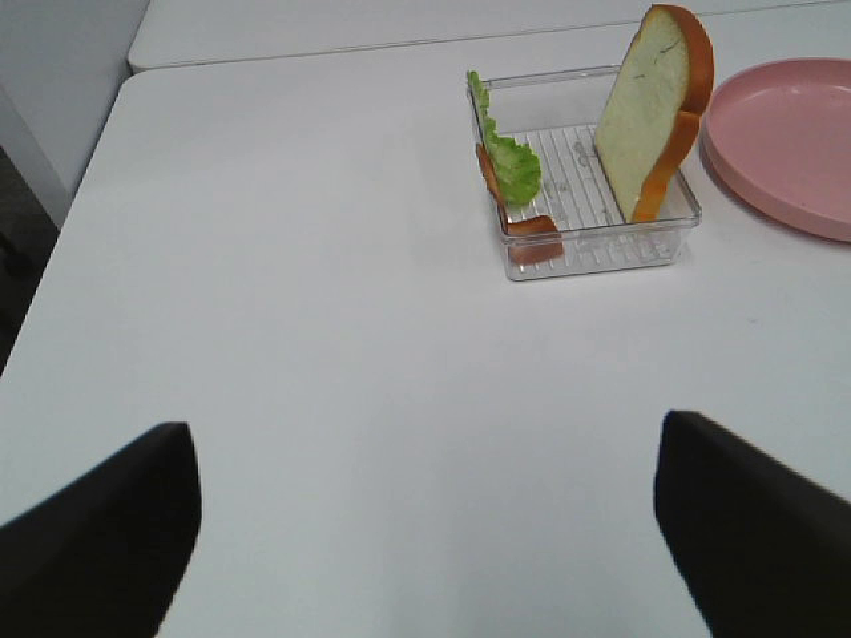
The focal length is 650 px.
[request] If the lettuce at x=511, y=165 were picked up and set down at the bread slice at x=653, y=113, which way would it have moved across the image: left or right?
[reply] right
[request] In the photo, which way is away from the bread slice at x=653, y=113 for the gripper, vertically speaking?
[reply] down
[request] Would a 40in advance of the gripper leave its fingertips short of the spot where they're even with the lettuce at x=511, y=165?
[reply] no
